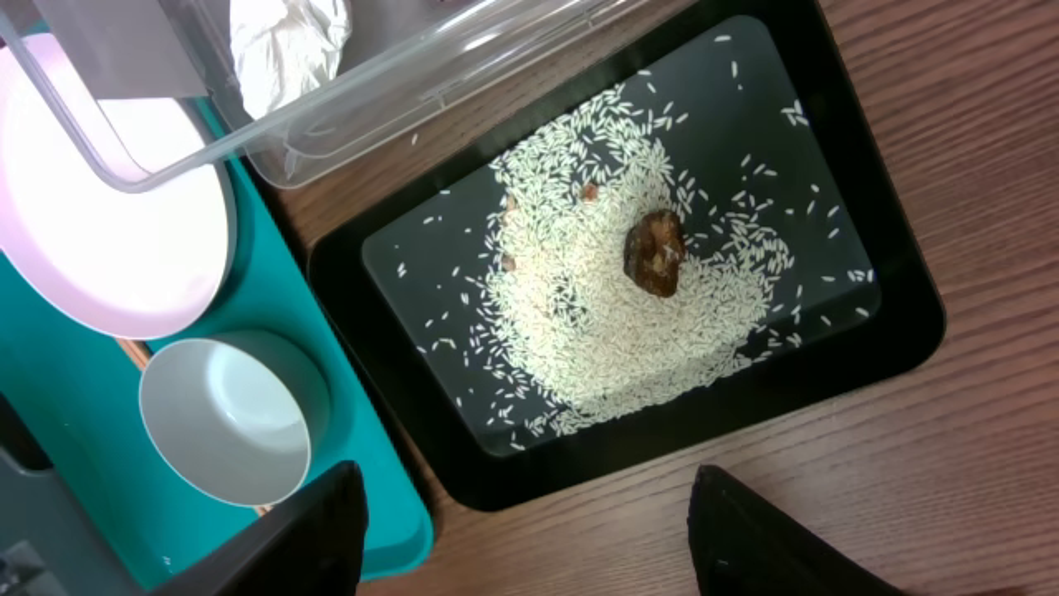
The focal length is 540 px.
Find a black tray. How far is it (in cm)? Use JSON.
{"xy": [493, 477], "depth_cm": 34.1}
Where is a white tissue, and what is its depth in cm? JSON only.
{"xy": [288, 32], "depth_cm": 24.8}
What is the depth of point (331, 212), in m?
0.324
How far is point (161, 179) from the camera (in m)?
0.216
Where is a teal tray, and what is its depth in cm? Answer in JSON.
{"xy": [68, 371], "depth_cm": 41.2}
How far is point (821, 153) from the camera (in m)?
0.254
